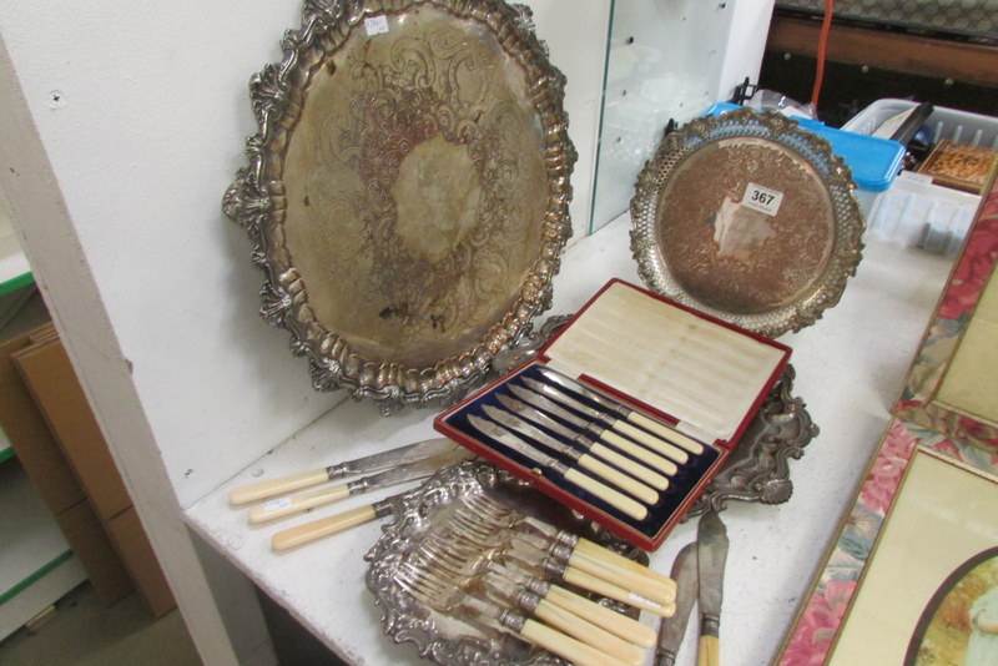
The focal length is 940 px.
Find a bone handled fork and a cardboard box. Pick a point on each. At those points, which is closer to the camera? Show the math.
Bone handled fork: at (542, 599), depth ≈ 66.7 cm
Cardboard box: at (87, 474), depth ≈ 116.2 cm
Compare the depths: 66.7 < 116.2
Closer: bone handled fork
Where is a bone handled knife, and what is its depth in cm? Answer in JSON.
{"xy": [341, 470], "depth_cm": 79.5}
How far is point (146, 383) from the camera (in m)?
0.701
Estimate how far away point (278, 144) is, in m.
0.665
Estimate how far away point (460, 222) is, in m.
0.828
